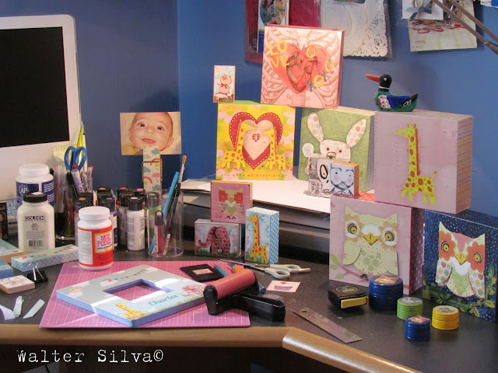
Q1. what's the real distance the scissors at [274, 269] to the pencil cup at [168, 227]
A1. 0.2 m

